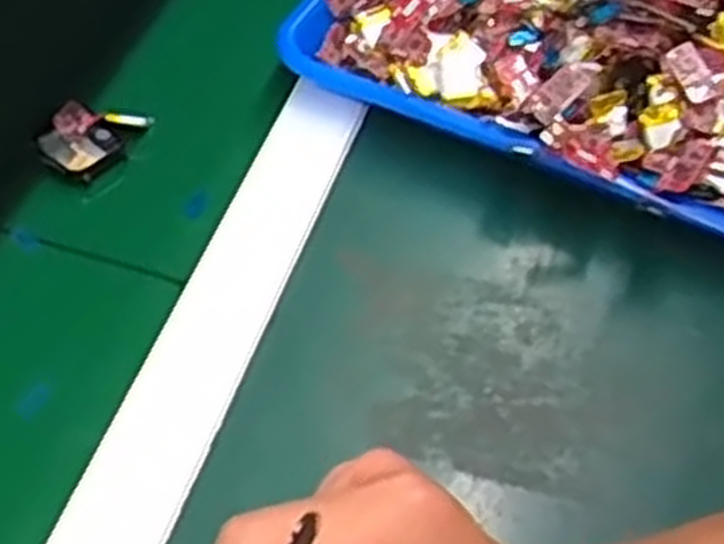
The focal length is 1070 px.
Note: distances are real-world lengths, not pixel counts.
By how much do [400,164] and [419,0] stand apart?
89 millimetres

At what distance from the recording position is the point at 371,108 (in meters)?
0.54

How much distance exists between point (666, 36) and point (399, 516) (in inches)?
11.84

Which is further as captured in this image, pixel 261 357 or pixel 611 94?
pixel 611 94

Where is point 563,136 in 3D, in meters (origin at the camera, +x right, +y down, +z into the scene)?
(0.094, -0.063, 0.493)

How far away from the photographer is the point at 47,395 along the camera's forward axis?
449 millimetres

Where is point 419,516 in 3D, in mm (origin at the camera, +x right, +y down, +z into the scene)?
(16, 67, 297)

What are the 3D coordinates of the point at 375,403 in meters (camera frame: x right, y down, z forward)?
(0.006, 0.055, 0.451)

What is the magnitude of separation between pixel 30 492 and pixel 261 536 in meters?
0.17

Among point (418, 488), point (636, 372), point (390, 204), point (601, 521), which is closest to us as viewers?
point (418, 488)

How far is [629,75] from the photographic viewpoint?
1.675 feet

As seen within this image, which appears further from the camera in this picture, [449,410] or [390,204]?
[390,204]

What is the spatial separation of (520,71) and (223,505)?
0.25 metres

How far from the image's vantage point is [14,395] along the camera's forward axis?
1.462 feet

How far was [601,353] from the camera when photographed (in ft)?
1.57

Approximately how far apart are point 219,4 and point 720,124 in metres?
0.38

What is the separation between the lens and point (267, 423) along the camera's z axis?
43.9cm

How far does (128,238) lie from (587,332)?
0.22 metres

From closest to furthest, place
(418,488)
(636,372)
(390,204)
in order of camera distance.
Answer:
(418,488) < (636,372) < (390,204)

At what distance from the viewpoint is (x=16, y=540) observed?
412 mm

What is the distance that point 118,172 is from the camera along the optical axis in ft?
1.75

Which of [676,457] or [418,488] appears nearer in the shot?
[418,488]

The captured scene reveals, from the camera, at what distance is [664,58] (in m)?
0.50
